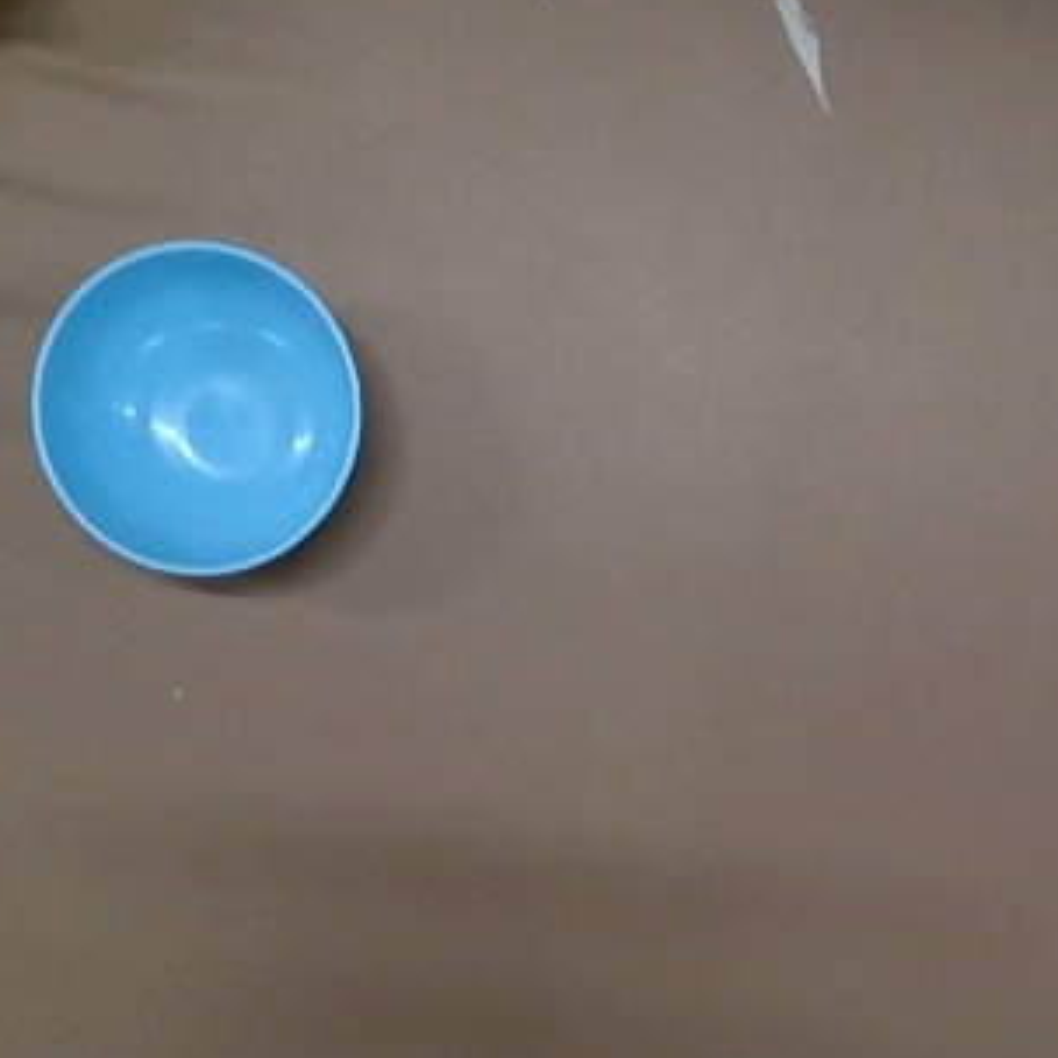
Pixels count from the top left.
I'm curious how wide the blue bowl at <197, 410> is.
13.1 cm.

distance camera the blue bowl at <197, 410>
58.8 cm.

